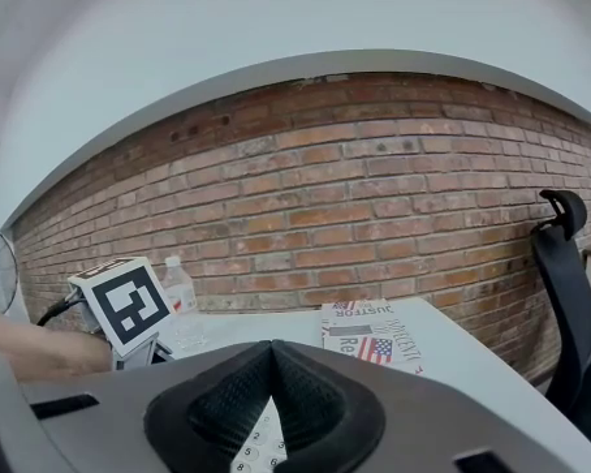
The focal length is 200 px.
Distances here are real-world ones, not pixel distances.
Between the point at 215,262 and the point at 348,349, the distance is 46.2 cm.
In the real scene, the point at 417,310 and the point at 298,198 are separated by 45.0 cm, point to point.
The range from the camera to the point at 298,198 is 56.3 cm.
